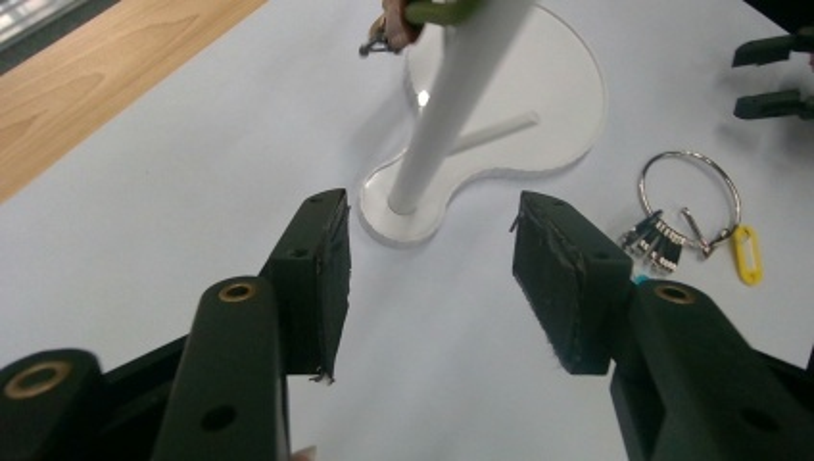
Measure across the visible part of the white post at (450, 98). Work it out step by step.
Real span: about 1.8 cm
Edge pixels: (433, 89), (472, 110)
Span in the image = sqrt((472 - 433)^2 + (110 - 89)^2) = 44 px
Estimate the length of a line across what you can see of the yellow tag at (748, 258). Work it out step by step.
Real span: about 4.9 cm
Edge pixels: (742, 225), (753, 285)
Span in the image = sqrt((753 - 742)^2 + (285 - 225)^2) = 61 px
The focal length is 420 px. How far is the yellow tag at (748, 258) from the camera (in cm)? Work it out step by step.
Distance = focal length * real span / span in the image = 420 * 4.9 / 61 = 33.7 cm
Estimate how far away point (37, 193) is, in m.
0.250
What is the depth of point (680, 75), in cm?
38.7
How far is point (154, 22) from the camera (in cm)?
31.8
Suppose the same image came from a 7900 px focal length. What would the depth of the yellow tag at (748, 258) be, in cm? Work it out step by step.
Distance = focal length * real span / span in the image = 7900 * 4.9 / 61 = 634.6 cm
